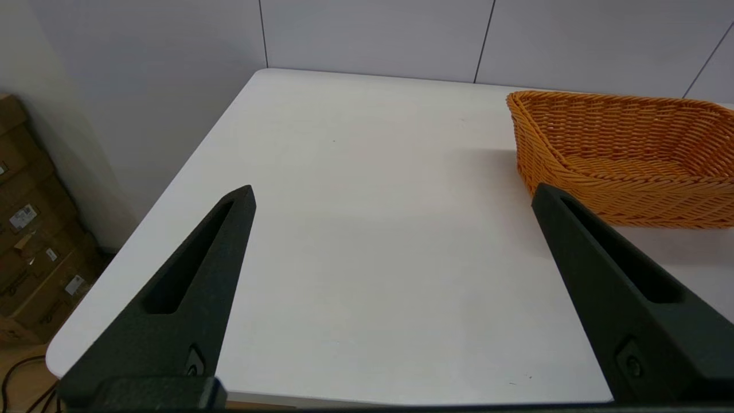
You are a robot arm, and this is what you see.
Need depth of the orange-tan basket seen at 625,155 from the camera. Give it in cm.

52.1 cm.

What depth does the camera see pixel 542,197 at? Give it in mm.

Somewhere near 119 mm.

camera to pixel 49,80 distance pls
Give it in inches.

Somewhere near 29.8 in.

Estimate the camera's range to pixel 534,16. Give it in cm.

About 63.4 cm from the camera.

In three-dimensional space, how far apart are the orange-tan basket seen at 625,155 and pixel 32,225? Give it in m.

Estimated: 1.242 m.

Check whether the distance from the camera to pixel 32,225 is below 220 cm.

yep

